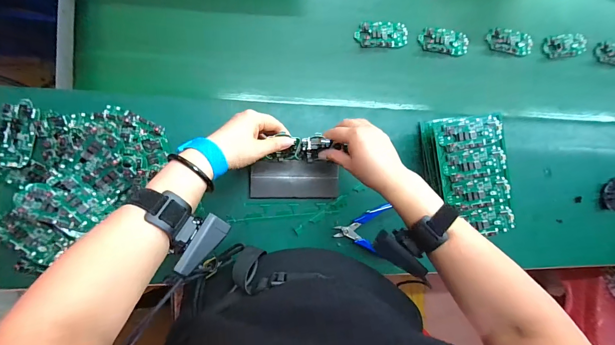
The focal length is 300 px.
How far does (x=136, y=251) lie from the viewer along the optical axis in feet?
0.911

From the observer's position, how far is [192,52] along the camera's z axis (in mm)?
501

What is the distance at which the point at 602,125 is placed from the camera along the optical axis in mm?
610

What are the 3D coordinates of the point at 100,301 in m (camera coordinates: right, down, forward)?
(-0.171, 0.106, 0.251)

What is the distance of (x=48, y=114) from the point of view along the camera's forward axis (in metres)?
0.452

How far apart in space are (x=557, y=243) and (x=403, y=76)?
0.475m

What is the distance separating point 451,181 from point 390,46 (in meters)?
0.264

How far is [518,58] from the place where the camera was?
59.3 cm

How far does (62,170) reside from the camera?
1.362ft

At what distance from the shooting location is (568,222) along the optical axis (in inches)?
24.55

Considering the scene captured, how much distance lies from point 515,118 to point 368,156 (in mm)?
388

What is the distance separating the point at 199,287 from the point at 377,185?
0.273m

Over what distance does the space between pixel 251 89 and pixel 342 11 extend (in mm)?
214

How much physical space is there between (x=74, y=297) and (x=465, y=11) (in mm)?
719

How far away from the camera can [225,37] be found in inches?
20.13

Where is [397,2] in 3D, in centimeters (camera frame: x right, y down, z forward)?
(16.4, -31.0, 55.5)

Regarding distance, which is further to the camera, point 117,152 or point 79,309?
point 117,152

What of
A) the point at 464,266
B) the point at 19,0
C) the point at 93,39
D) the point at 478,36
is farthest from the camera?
the point at 19,0

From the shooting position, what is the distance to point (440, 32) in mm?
563

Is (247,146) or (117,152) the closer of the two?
(247,146)

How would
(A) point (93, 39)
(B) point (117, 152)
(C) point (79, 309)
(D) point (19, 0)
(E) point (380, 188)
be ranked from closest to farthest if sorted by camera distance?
(C) point (79, 309) < (E) point (380, 188) < (B) point (117, 152) < (A) point (93, 39) < (D) point (19, 0)

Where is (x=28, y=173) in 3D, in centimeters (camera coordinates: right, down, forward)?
(-41.2, 0.2, 45.0)

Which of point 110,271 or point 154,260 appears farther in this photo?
point 154,260
